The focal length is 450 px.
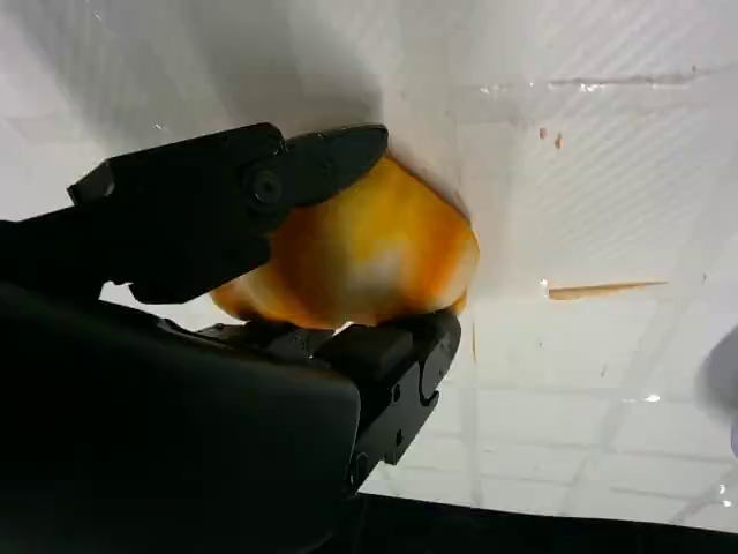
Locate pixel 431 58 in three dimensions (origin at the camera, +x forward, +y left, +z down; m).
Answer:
(0.133, -0.018, -0.066)

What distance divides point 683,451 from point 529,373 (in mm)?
129

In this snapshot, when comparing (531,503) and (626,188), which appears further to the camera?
(531,503)

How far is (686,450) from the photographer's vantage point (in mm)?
283

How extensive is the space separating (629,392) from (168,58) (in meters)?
0.268

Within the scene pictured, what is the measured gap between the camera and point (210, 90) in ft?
0.514

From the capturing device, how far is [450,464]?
0.381 meters

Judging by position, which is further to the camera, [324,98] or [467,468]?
[467,468]

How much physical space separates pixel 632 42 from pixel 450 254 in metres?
0.078

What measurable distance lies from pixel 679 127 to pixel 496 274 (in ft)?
0.281

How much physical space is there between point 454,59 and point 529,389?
198 millimetres

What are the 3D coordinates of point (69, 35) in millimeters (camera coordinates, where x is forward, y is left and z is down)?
(153, 103, -85)

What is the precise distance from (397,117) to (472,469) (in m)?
0.321

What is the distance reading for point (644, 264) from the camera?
0.176 metres

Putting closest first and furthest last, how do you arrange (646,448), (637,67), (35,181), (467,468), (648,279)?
(637,67), (648,279), (35,181), (646,448), (467,468)

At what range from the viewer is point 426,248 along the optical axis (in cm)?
13.9

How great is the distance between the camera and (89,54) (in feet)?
0.516

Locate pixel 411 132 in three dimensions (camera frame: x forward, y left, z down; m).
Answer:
(0.153, -0.014, -0.051)

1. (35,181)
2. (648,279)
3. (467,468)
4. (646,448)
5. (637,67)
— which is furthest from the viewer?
(467,468)

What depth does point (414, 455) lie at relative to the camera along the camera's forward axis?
0.380 meters

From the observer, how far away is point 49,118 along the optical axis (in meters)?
0.184

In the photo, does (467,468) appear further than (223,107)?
Yes

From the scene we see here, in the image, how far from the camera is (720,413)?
0.242 meters
